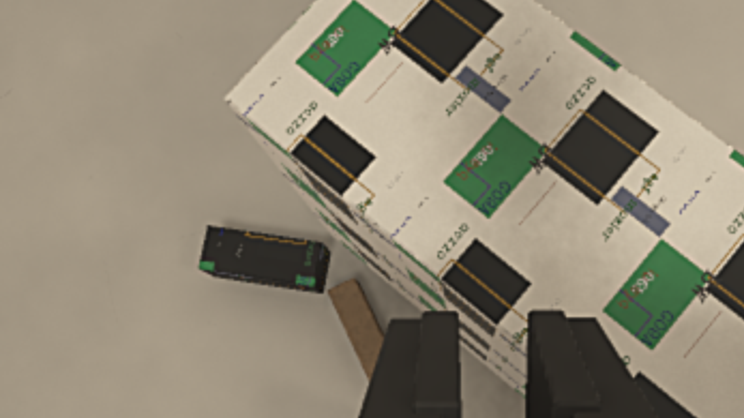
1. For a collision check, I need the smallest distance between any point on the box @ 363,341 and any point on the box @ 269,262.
Approx. 0.2 inches
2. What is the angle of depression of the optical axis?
Approx. 73 deg
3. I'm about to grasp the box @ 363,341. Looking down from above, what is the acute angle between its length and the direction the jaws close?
Approx. 64 deg
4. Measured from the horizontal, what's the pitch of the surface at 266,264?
Approx. 1 deg
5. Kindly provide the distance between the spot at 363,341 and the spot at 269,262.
Approx. 2.3 inches
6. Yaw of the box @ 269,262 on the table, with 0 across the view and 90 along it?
Approx. 10 deg
